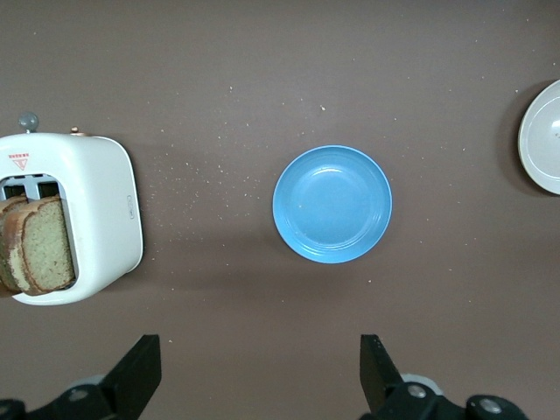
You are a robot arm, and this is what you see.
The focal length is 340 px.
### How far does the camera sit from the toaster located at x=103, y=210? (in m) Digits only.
0.46

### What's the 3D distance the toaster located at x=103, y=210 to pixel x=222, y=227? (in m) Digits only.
0.19

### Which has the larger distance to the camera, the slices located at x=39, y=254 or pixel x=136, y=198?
pixel x=136, y=198

